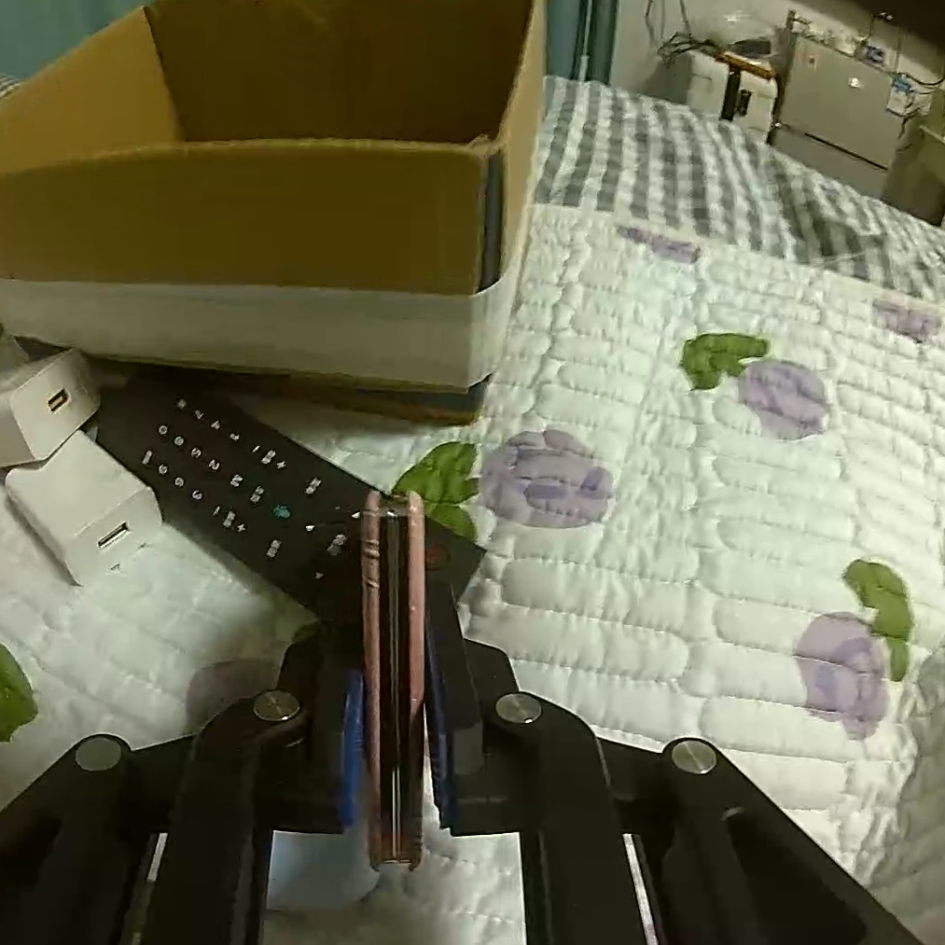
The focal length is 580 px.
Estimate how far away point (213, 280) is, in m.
0.16
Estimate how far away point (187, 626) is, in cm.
16.7
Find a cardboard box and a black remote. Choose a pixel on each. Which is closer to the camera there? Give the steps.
Cardboard box: at (288, 178), depth ≈ 12.2 cm
Black remote: at (226, 478), depth ≈ 18.2 cm
Compare the depths: 12.2 < 18.2
Closer to the camera: cardboard box
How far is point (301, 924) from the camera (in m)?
0.10
